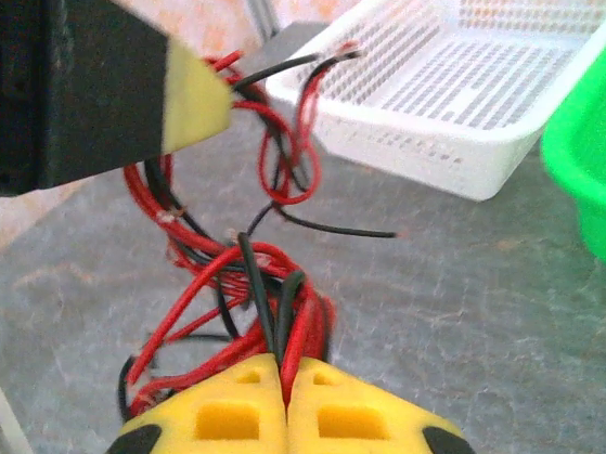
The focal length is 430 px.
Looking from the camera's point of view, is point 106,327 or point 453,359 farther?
point 106,327

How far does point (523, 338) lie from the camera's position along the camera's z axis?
29.3 centimetres

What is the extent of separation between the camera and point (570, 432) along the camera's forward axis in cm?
25.0

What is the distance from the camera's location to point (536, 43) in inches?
20.15

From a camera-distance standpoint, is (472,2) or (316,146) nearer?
(316,146)

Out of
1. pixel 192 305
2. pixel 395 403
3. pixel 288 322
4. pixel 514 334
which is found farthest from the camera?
pixel 192 305

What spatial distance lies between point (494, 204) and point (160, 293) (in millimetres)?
325

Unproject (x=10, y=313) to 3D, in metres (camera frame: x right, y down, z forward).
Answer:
(-0.327, 0.097, 0.462)

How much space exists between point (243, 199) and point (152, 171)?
1.091 feet

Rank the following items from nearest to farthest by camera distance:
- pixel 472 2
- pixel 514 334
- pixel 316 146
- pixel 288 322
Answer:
pixel 288 322 < pixel 514 334 < pixel 316 146 < pixel 472 2

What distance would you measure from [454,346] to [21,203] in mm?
638

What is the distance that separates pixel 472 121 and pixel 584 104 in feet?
0.523

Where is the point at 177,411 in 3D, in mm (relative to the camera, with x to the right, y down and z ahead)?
(-20, 30, 68)

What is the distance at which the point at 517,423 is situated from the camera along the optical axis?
10.26 inches

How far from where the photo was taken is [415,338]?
1.032 feet

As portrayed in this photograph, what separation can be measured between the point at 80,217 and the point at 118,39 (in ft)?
1.646

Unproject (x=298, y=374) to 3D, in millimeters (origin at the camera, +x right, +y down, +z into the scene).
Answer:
(-1, 29, 82)

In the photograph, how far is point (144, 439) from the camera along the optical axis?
60 millimetres

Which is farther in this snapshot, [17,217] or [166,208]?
[17,217]

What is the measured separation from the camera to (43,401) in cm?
36.9

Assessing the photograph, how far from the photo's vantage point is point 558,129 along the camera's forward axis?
279 mm

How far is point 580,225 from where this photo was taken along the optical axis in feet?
1.028
